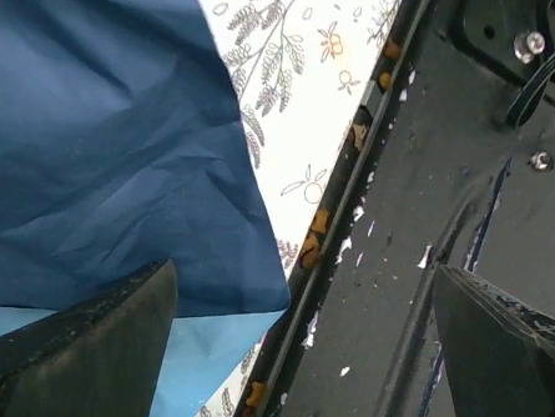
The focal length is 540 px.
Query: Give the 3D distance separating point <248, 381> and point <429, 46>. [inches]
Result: ~6.4in.
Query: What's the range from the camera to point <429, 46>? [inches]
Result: ~9.4in.
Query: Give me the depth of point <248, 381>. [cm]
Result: ~20.5cm.
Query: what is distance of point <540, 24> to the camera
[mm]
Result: ~251mm.
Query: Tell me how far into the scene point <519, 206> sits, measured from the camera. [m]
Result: ~0.244m.
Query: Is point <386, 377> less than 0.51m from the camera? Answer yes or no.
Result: Yes.
